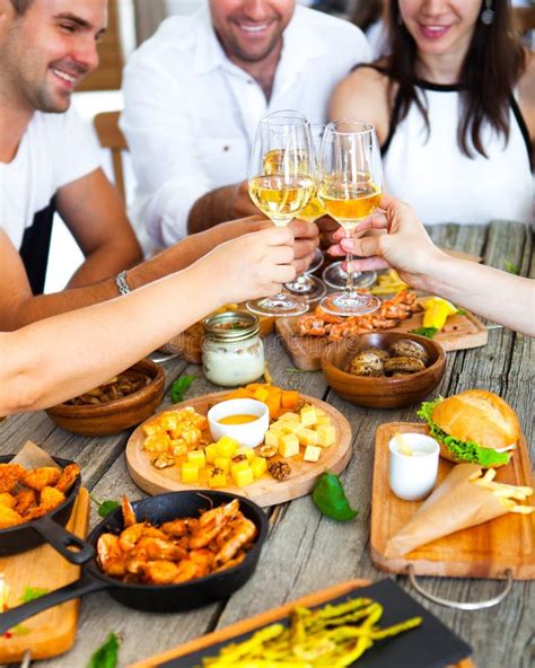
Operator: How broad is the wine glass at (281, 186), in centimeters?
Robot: 7.3
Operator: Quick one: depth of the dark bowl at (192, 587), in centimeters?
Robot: 117.4
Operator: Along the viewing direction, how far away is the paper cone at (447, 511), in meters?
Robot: 1.248
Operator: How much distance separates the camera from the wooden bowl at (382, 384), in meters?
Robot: 1.508
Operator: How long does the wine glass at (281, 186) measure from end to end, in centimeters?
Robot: 23.1
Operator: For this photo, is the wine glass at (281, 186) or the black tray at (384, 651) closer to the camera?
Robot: black tray
